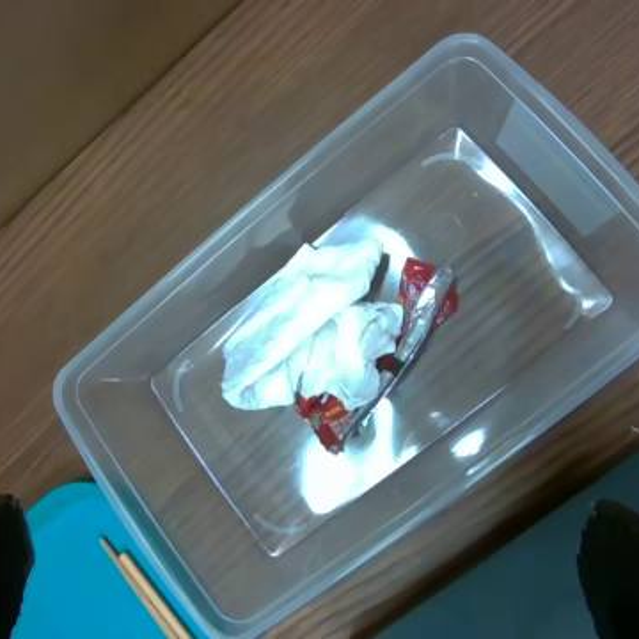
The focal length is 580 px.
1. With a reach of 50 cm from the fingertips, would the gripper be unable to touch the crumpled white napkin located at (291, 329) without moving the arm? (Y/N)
N.
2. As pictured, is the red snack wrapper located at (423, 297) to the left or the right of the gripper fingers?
right
